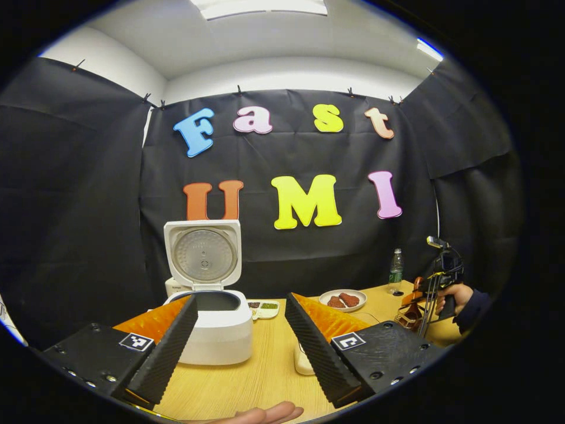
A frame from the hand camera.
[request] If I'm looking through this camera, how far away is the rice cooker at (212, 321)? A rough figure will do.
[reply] That's 28cm.
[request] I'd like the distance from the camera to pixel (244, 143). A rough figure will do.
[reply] Roughly 91cm from the viewpoint.
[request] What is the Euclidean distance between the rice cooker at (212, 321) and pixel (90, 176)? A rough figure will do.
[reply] Roughly 80cm in a straight line.
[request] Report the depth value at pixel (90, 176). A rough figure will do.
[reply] Roughly 46cm.
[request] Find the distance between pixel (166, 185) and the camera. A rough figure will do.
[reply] It's about 82cm away.
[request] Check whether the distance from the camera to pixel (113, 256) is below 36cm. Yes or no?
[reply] no
